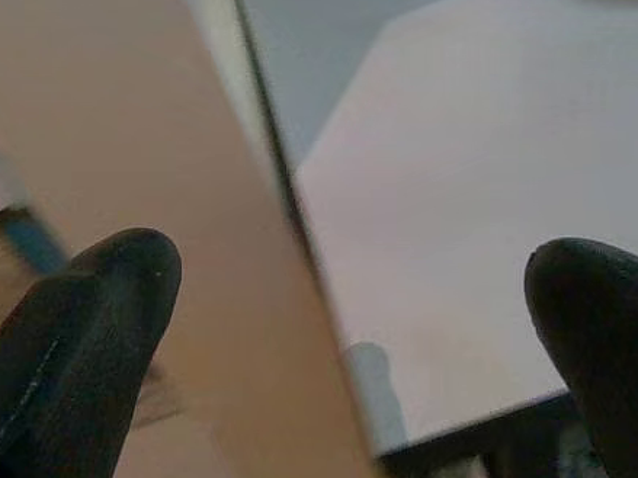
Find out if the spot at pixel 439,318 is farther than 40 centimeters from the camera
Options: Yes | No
No
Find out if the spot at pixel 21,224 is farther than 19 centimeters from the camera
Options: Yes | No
Yes
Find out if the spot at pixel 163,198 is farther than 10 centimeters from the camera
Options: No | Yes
Yes
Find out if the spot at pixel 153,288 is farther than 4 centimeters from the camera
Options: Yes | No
Yes
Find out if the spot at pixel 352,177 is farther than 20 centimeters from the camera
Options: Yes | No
Yes
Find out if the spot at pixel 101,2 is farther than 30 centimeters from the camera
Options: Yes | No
No
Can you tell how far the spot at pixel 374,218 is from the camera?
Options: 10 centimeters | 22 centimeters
22 centimeters
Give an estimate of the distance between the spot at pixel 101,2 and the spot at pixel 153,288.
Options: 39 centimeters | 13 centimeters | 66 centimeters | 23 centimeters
13 centimeters
